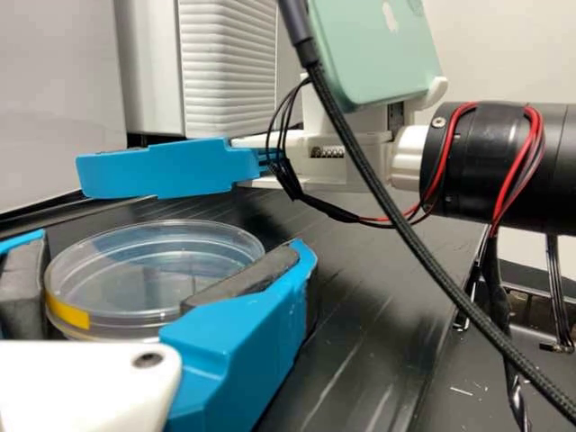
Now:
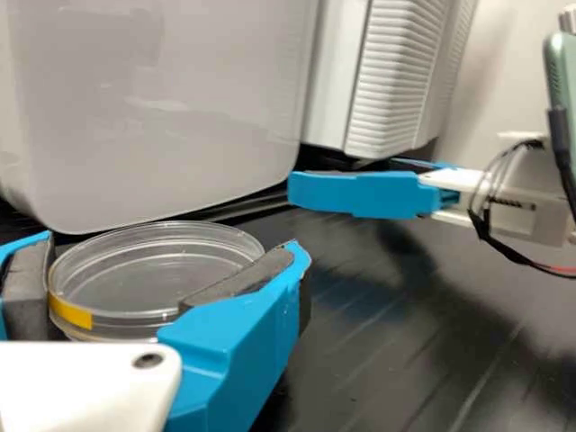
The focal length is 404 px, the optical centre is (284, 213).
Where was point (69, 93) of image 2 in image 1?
out of view
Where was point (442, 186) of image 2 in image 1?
[255, 146]
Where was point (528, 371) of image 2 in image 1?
[340, 350]
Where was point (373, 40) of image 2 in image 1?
[187, 3]
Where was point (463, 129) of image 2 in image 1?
hidden
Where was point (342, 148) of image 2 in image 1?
[183, 134]
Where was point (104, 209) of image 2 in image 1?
out of view
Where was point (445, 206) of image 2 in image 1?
[267, 171]
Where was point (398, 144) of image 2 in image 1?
[251, 122]
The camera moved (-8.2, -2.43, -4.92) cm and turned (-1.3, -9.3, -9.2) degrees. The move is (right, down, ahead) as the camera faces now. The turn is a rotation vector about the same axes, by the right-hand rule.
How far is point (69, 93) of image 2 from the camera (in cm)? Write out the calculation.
In image 1: out of view, so can't triangulate
Depth by eye ≈ 23.3 cm
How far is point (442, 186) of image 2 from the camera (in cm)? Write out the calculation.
In image 1: (255, 146)
Lens distortion: small
Without the rotation = (255, 146) rotated by (1.3, 9.3, 9.2) degrees = (332, 138)
Disparity in x = 332 - 442 = -110 px
Pixels from centre = 332 - 284 = 48 px
Depth = (focal length * move right - pixels from centre * move ahead) / disparity = (404 * (-8.2) - 48 * (-4.92)) / (-110) = (-3312.8 - (-236.16)) / (-110) = -3076.64 / (-110) = 28.0 cm
